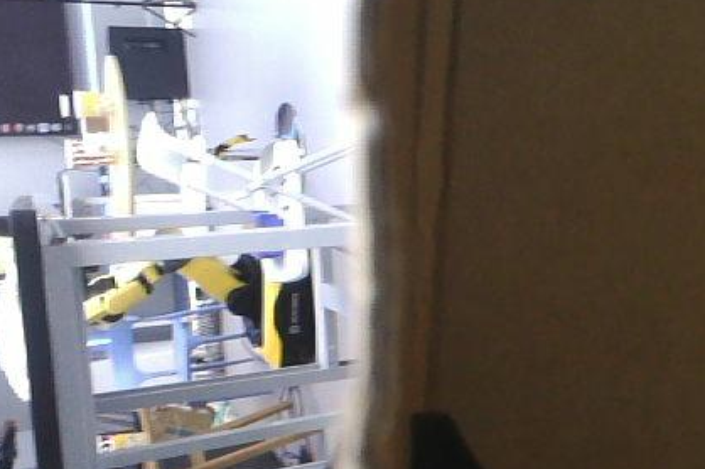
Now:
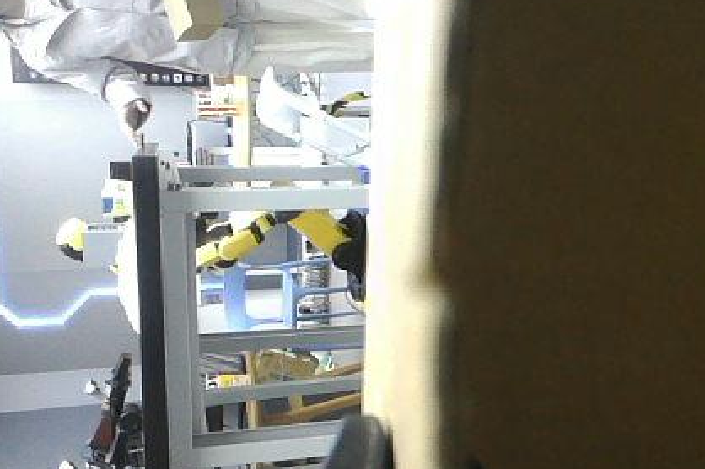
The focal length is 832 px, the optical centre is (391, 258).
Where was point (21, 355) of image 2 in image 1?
out of view
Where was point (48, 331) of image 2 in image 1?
out of view
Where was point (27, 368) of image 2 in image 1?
out of view
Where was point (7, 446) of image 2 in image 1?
out of view
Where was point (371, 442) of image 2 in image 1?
on the gripper
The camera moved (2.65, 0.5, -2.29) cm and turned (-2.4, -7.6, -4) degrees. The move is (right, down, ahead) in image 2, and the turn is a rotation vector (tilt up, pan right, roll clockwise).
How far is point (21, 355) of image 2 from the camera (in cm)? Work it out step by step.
In image 1: out of view, so can't triangulate
Depth by eye ≈ 516.2 cm
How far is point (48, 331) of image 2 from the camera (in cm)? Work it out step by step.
In image 1: out of view, so can't triangulate
Depth by eye ≈ 515.7 cm
